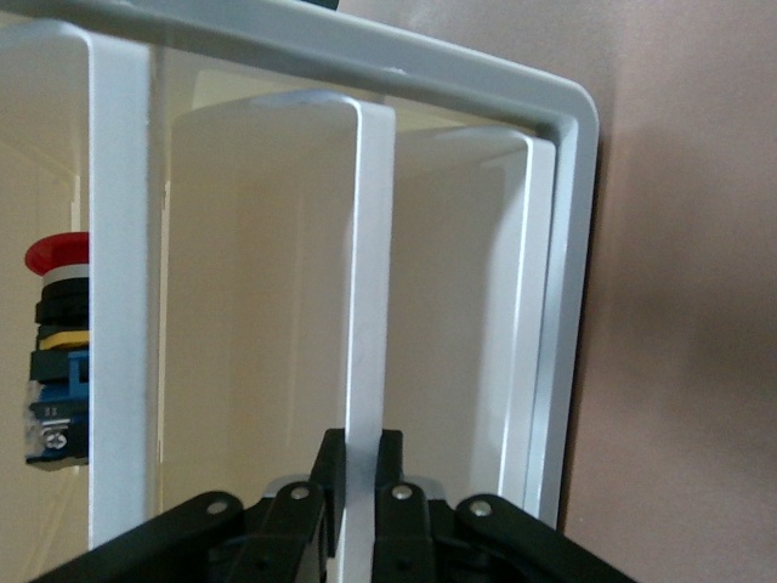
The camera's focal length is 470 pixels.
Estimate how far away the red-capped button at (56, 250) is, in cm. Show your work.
Physical size ~ 1.0 cm
Edges: (53, 236), (61, 265)
Size in the image = sqrt((61 - 53)**2 + (265 - 236)**2) = 30 px
Depth = focal length * physical size / size in the image = 470 * 1.0 / 30 = 15.7 cm
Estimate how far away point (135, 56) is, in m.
0.109
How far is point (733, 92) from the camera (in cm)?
13.4
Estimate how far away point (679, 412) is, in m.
0.144
